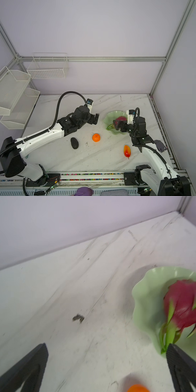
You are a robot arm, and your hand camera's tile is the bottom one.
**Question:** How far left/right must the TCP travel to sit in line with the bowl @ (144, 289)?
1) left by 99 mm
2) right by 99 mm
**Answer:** 2

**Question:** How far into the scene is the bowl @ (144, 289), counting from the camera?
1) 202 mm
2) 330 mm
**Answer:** 2

